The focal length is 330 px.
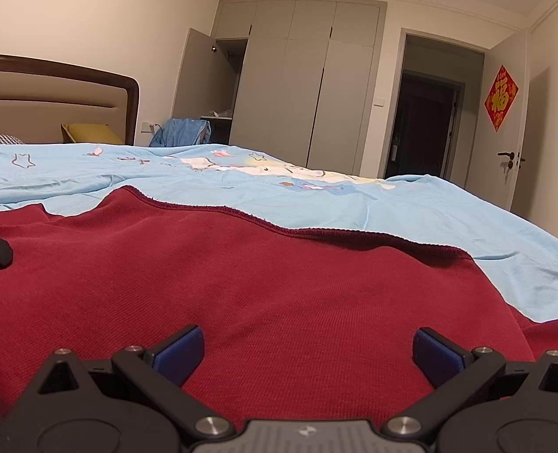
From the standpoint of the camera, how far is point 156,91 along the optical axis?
106.03 inches

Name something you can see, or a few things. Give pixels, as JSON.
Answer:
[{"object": "dark red knit garment", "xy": [261, 282]}, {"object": "light blue bedsheet", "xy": [460, 216]}]

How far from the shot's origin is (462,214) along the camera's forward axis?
65.1 cm

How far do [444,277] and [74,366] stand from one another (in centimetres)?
25.9

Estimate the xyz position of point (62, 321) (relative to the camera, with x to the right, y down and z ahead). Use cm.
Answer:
(-11.4, 4.6, 13.8)

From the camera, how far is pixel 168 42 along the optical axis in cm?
260.1

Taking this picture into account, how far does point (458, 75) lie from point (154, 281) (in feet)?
14.392

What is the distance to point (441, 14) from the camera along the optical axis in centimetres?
236.0

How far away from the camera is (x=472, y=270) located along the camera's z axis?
0.828 feet

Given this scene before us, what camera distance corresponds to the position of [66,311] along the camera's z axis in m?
0.144

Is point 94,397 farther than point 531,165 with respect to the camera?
No

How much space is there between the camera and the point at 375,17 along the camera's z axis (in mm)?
2575

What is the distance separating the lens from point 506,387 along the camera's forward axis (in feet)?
0.217

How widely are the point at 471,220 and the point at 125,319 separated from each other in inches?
26.26

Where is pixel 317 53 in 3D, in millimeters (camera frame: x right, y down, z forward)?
(334, -1661, 2805)

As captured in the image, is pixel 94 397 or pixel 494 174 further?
pixel 494 174

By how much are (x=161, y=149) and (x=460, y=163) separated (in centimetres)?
355.9

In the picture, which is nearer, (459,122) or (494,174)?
(494,174)
